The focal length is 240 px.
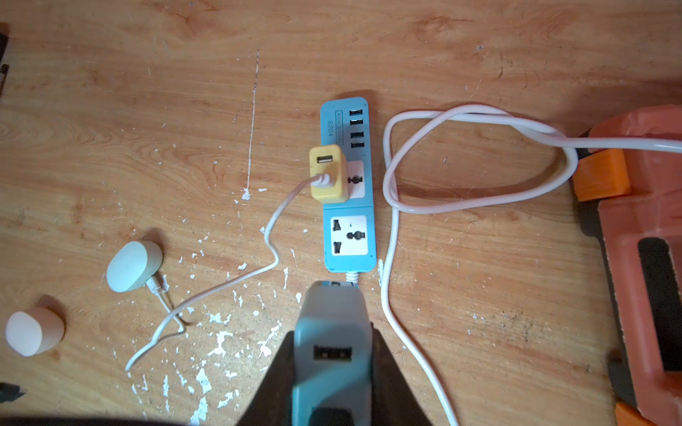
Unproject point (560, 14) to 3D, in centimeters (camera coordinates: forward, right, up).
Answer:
(24.8, 23.7, 18.8)

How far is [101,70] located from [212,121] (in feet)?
0.68

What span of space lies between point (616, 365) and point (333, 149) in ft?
0.93

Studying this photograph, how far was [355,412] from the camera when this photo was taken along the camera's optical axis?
0.253 ft

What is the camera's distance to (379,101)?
10.60 inches

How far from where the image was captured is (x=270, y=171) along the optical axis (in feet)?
0.92

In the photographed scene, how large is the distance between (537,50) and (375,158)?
0.641 feet

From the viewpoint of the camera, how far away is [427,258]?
241mm

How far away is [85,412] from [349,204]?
0.39m

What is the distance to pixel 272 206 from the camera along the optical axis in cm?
27.6

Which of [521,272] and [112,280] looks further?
[112,280]

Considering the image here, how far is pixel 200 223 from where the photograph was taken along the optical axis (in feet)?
0.95

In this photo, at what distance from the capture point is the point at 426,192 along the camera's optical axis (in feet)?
0.81

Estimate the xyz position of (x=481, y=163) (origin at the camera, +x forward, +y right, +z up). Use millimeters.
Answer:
(243, 151, 42)

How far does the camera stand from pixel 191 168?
0.30m

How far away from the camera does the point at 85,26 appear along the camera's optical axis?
36.4 cm

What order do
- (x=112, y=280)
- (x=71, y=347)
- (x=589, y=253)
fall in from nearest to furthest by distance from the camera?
1. (x=589, y=253)
2. (x=112, y=280)
3. (x=71, y=347)

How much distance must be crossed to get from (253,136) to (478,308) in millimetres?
299

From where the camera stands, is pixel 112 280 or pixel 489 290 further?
pixel 112 280

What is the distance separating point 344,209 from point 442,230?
103 millimetres

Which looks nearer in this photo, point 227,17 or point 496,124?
point 496,124

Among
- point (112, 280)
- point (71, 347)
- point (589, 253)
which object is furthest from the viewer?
point (71, 347)

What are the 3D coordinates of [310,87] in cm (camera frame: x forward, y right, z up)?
(28.6, -2.7, 13.4)
